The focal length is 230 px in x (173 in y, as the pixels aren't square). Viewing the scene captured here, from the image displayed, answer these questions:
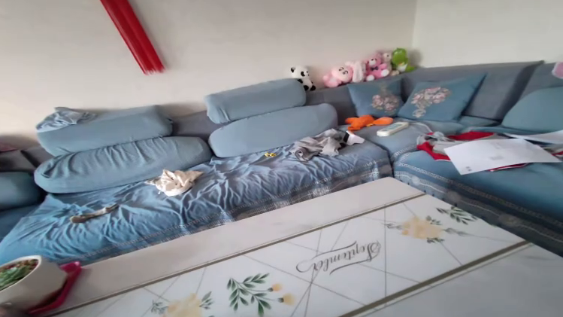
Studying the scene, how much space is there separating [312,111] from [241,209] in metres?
0.98

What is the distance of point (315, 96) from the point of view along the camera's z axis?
5.579 ft

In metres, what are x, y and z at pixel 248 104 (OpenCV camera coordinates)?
(-0.199, -0.418, 1.501)

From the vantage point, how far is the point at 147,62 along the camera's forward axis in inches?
57.35

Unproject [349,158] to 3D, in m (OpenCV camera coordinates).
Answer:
(0.342, 0.006, 1.176)

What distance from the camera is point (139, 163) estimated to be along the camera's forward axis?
4.538 feet

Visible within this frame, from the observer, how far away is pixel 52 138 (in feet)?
4.46

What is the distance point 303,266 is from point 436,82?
5.736 feet

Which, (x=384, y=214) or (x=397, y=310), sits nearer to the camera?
(x=397, y=310)

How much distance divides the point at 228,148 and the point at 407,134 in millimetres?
1057

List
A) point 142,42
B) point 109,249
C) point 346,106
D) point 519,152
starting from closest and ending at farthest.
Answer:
point 519,152 → point 109,249 → point 142,42 → point 346,106

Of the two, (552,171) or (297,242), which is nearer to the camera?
(297,242)

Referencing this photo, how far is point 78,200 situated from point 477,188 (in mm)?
1962

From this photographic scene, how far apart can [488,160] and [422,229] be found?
0.58 meters

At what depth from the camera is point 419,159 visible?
108.0 centimetres

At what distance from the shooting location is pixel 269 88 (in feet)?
4.94

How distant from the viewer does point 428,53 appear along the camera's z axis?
5.957 feet

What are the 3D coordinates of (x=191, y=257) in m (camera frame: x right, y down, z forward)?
(-0.240, 0.352, 0.592)

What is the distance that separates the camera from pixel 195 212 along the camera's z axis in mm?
1001

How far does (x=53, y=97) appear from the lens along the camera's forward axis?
1451mm

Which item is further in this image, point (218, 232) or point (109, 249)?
point (109, 249)

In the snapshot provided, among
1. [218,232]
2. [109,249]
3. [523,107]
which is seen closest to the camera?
[218,232]

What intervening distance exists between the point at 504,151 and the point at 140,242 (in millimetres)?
1564
